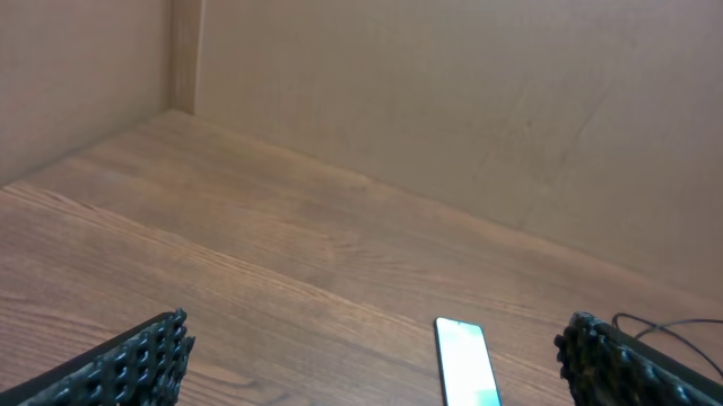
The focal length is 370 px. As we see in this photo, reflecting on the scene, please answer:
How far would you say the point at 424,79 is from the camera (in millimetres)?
736

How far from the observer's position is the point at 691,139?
27.44 inches

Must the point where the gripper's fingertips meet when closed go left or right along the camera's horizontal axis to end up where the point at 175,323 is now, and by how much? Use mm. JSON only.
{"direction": "left", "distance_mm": 44}

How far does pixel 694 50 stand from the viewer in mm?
631

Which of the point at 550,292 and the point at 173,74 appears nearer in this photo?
the point at 550,292

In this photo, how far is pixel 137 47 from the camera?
0.727 meters

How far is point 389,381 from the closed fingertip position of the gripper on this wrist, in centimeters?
40.3

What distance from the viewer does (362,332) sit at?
499 millimetres

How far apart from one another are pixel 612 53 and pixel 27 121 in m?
0.978

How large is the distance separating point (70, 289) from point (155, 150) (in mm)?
345

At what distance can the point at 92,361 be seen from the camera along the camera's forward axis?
68mm

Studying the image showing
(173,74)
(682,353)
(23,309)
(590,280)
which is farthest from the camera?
(173,74)

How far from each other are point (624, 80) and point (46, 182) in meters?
0.998

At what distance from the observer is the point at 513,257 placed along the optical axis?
0.749m

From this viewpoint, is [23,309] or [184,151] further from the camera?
[184,151]

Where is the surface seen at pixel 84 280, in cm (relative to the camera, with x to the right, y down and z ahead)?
(-34.4, 9.5, 44.8)

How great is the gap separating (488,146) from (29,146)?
0.815 m

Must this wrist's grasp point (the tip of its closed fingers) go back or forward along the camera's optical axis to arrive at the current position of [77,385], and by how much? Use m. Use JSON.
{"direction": "back", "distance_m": 0.033}

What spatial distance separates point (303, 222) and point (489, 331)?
0.355 meters

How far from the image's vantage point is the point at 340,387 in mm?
428

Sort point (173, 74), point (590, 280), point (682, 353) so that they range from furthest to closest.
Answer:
point (173, 74)
point (590, 280)
point (682, 353)

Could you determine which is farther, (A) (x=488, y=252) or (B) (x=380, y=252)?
(A) (x=488, y=252)

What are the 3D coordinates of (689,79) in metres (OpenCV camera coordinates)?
(0.587, -0.223, 0.652)

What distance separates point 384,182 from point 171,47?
56.0 centimetres

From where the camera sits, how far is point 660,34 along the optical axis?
630 mm

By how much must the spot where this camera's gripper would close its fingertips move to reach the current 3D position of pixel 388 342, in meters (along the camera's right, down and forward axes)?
(0.035, 0.155, 0.402)

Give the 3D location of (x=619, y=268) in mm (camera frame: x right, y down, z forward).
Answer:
(587, 149, 831)
